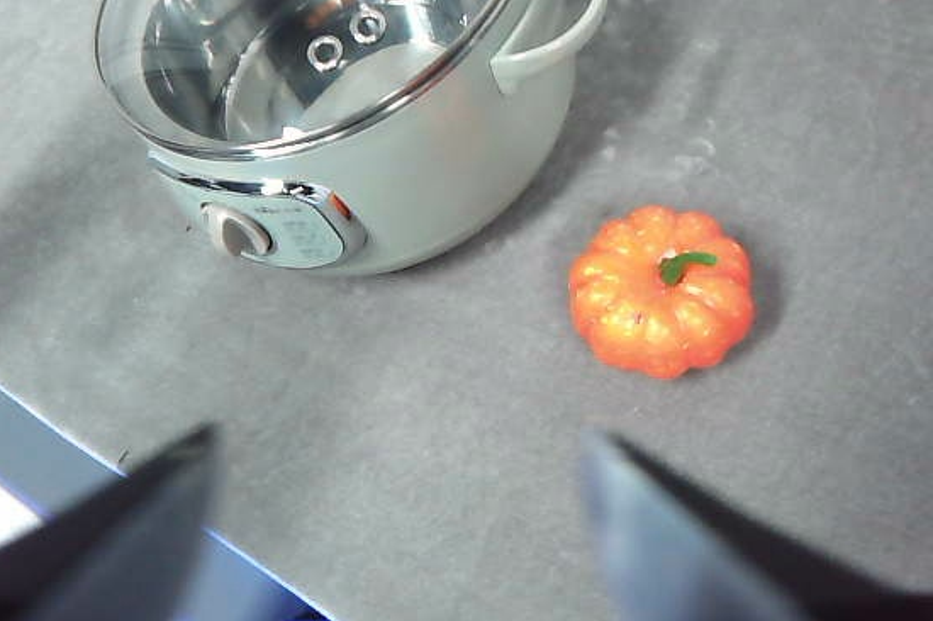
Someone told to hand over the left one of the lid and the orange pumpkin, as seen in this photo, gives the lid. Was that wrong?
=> no
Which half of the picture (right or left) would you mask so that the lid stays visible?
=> right
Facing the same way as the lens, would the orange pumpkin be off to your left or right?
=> right
